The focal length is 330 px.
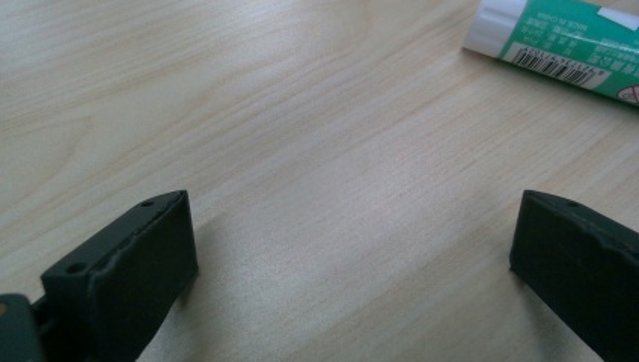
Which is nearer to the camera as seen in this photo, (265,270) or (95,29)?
(265,270)

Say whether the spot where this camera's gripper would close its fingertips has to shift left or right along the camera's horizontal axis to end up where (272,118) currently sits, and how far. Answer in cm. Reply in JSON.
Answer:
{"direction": "left", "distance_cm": 2.7}

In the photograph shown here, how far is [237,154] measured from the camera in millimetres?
116

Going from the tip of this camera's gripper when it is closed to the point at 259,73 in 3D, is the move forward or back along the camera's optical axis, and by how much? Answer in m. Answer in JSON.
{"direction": "forward", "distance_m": 0.019}

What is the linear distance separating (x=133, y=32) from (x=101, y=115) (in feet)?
0.15

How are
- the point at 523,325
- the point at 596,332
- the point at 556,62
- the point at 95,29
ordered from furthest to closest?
the point at 95,29, the point at 556,62, the point at 523,325, the point at 596,332

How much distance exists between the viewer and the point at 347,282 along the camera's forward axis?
0.317 feet

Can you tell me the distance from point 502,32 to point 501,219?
69mm

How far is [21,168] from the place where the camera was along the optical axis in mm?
114

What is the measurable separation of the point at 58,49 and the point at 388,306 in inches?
6.60

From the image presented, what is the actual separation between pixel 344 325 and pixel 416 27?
125mm

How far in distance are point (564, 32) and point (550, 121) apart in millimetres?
31

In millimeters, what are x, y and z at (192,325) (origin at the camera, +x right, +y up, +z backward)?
(-36, -40, -92)

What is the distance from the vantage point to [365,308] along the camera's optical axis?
9.3 cm

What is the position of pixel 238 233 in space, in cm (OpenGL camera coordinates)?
(-2.6, -1.6, -10.3)

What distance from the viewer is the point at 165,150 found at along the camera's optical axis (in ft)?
0.38

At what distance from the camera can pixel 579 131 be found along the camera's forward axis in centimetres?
12.0

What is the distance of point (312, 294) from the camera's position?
95 millimetres

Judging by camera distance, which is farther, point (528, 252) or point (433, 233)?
point (433, 233)

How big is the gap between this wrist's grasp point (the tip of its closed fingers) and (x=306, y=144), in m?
0.03

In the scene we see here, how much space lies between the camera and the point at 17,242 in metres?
0.10

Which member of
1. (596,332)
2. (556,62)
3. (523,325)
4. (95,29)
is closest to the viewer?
(596,332)

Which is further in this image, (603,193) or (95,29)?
(95,29)

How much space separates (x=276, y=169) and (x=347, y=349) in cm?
6.0

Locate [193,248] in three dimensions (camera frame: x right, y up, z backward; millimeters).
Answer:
(-32, -17, -84)

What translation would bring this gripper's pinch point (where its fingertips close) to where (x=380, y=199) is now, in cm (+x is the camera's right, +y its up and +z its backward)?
(1.1, 0.1, 0.5)

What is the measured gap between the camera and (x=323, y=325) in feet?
0.30
